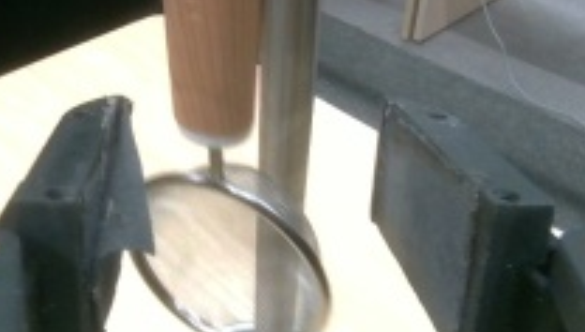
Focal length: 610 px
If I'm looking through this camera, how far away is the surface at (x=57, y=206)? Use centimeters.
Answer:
~7.0 cm
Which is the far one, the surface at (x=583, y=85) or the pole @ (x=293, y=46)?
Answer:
the surface at (x=583, y=85)
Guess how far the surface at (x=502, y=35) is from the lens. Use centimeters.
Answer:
~200.8 cm
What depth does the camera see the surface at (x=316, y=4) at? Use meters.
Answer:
~0.185 m
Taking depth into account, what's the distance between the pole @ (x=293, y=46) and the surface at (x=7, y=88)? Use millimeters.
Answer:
~513 mm
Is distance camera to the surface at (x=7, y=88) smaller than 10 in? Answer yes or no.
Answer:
no
